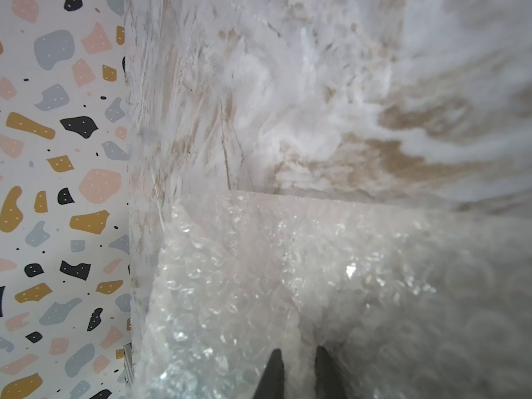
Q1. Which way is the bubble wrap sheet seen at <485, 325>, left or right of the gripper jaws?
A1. Right

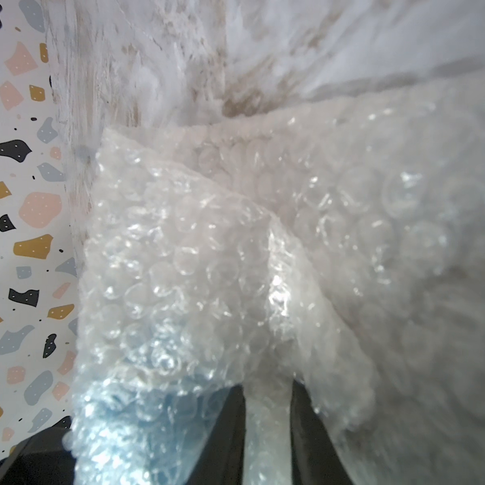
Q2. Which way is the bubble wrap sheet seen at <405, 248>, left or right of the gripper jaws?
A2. Right

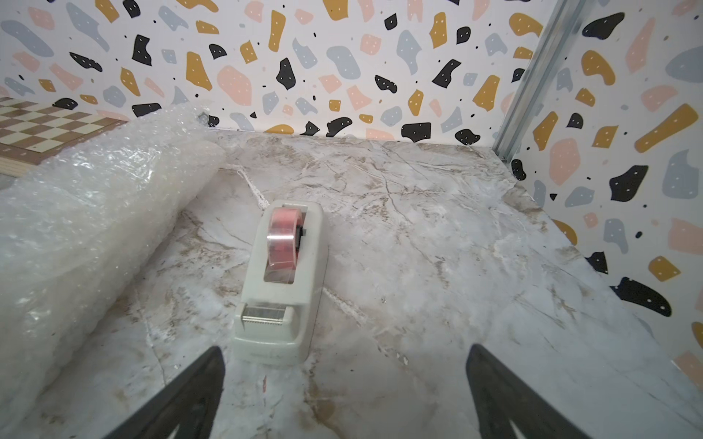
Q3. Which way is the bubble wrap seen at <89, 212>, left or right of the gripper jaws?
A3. Left

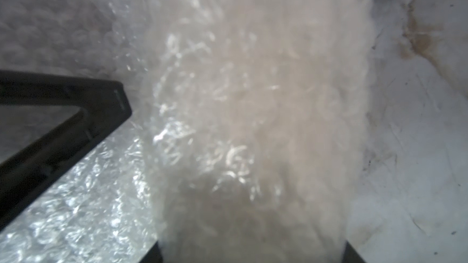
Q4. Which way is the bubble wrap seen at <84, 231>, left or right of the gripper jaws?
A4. Left

